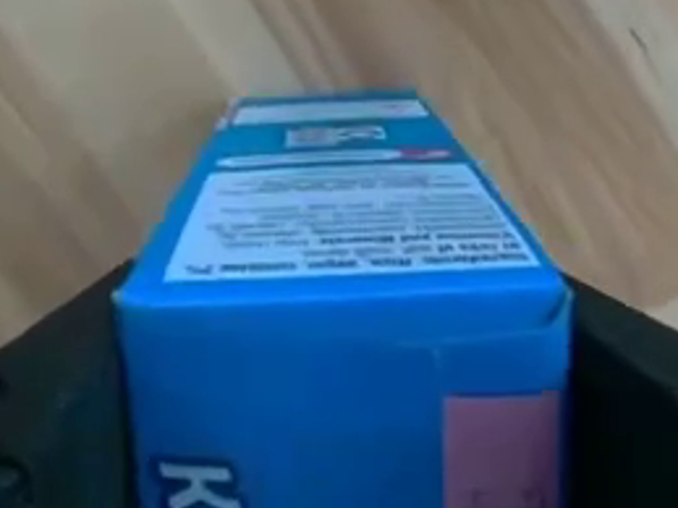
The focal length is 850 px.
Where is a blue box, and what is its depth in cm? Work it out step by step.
Pixel: (344, 294)
Endpoints: (126, 356), (566, 356)
Size in the image = 566 − 126 = 440 px
Actual size ≈ 4.1 cm
Distance from the camera = focal length × actual size ÷ size in the image = 850 × 4.1 ÷ 440 = 7.9 cm
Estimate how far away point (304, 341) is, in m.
0.079
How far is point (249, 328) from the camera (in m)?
0.079
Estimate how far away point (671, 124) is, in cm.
19.9
